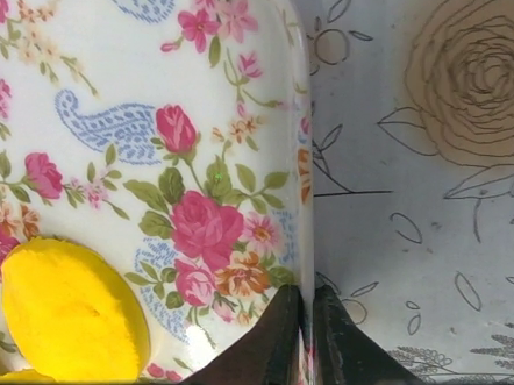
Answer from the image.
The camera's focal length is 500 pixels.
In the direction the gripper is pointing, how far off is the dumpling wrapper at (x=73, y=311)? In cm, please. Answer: 0.7 cm
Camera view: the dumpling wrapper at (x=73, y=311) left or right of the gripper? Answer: left
